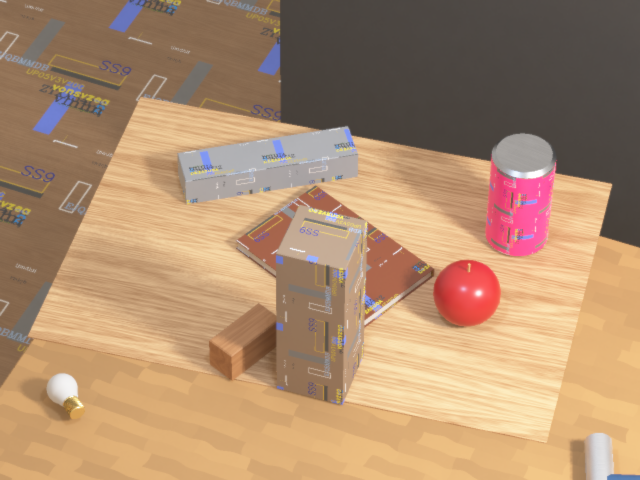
Going by depth from the camera, is the surface at 331,395 the nearer one relative to the surface at 629,127? Return a boolean. Answer: true
Estimate the distance from the camera to the surface at 610,30. Measure in metres. Answer: 2.68 metres
From where this photo was taken, how far away is the bulb at 65,394, in metres? Answer: 2.31 metres
What depth does the camera see the block at 243,342 at, in metres? Answer: 2.34 metres
